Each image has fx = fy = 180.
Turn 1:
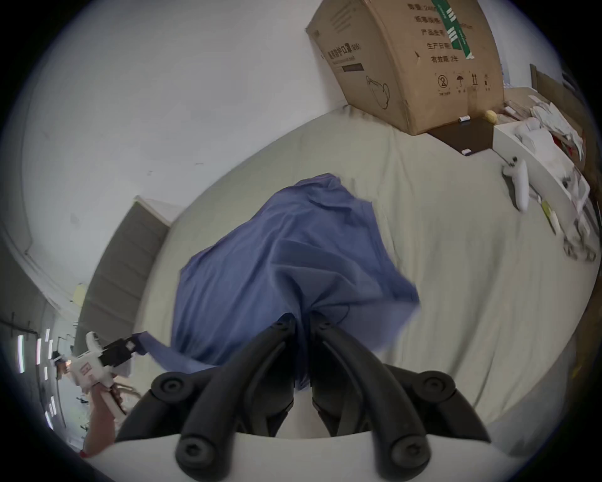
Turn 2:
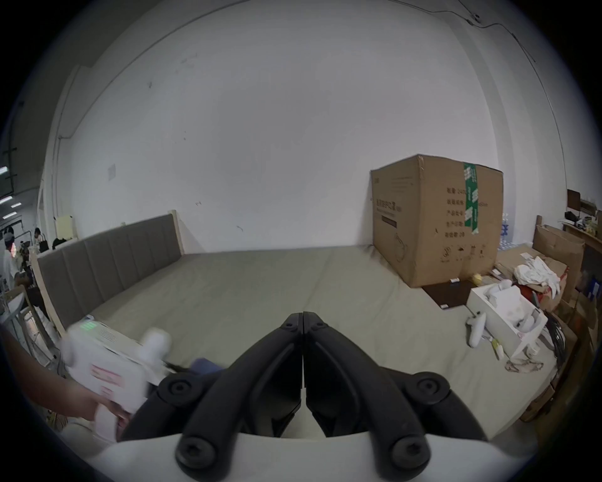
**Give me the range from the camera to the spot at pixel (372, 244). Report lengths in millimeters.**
Around 1165 millimeters

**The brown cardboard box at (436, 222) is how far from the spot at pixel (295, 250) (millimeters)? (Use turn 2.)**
Around 840 millimeters

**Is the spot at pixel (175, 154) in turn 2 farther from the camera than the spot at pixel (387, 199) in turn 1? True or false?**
True

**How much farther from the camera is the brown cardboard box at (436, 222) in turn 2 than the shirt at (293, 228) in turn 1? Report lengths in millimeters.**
173 millimeters

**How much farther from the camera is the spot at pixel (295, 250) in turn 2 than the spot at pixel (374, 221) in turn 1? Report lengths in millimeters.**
873 millimeters

